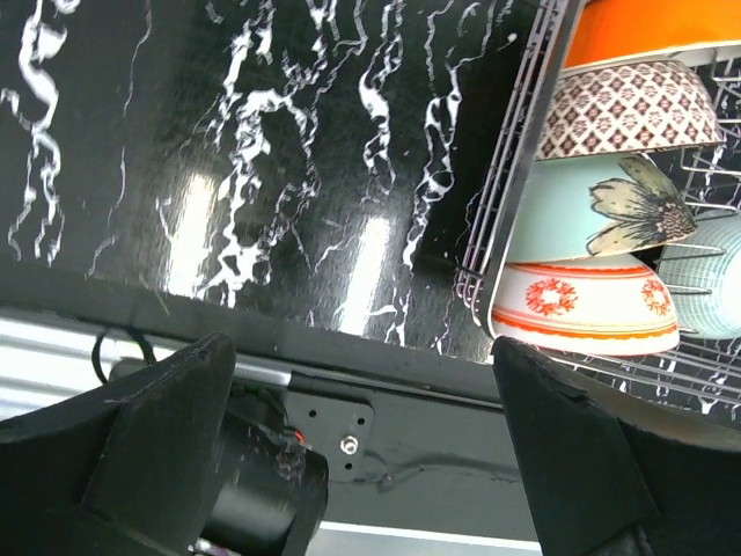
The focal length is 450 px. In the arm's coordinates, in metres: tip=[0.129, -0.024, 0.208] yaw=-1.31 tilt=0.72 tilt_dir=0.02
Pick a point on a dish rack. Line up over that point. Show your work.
Dish rack: pixel (696, 377)
Spot straight below the gripper: (314, 262)
Offset right in the image ≈ 0.372 m
Offset up in the image ≈ -0.118 m
Image right, in the arm's axes = (cos(yaw), sin(yaw)) = (cos(-1.31), sin(-1.31)) = (0.258, -0.966)
Image up, in the arm's axes = (-sin(yaw), cos(yaw)) = (0.966, 0.258)
Move = offset right × image right + offset up × image up = 0.372 × (0.258, -0.966) + (-0.118) × (0.966, 0.258) = (-0.018, -0.390) m
Target = tip + move = (0.129, -0.024) + (-0.018, -0.390) = (0.111, -0.414) m
Distance to move = √((-0.018)² + (-0.390)²) = 0.390 m
Lined up before moving (within 0.02 m)? 0.390 ≥ 0.02, so no
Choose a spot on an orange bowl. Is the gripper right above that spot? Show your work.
Orange bowl: pixel (618, 29)
Spot straight below the gripper: (314, 262)
Offset right in the image ≈ 0.154 m
Offset up in the image ≈ 0.139 m
Image right, in the arm's axes = (cos(yaw), sin(yaw)) = (cos(-1.31), sin(-1.31)) = (0.258, -0.966)
Image up, in the arm's axes = (-sin(yaw), cos(yaw)) = (0.966, 0.258)
Move = offset right × image right + offset up × image up = 0.154 × (0.258, -0.966) + 0.139 × (0.966, 0.258) = (0.174, -0.113) m
Target = tip + move = (0.129, -0.024) + (0.174, -0.113) = (0.303, -0.137) m
Distance to move = √(0.174² + (-0.113)²) = 0.207 m
Lined up (within 0.02 m)? 0.207 ≥ 0.02, so no
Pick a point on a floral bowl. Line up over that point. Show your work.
Floral bowl: pixel (606, 306)
Spot straight below the gripper: (314, 262)
Offset right in the image ≈ 0.135 m
Offset up in the image ≈ -0.005 m
Image right, in the arm's axes = (cos(yaw), sin(yaw)) = (cos(-1.31), sin(-1.31)) = (0.258, -0.966)
Image up, in the arm's axes = (-sin(yaw), cos(yaw)) = (0.966, 0.258)
Move = offset right × image right + offset up × image up = 0.135 × (0.258, -0.966) + (-0.005) × (0.966, 0.258) = (0.030, -0.132) m
Target = tip + move = (0.129, -0.024) + (0.030, -0.132) = (0.159, -0.156) m
Distance to move = √(0.030² + (-0.132)²) = 0.135 m
Lined up before moving (within 0.02 m)? 0.135 ≥ 0.02, so no
